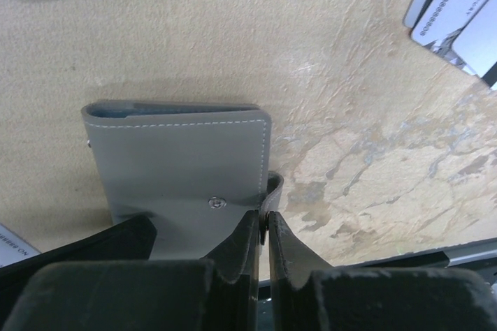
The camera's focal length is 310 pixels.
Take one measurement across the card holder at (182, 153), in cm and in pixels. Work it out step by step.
True size ≈ 8.8 cm
Opposite edges: (101, 179), (282, 179)
Apparent size = 282 - 101 = 181 px
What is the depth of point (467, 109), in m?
0.181
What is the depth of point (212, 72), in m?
0.132
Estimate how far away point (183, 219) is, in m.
0.159
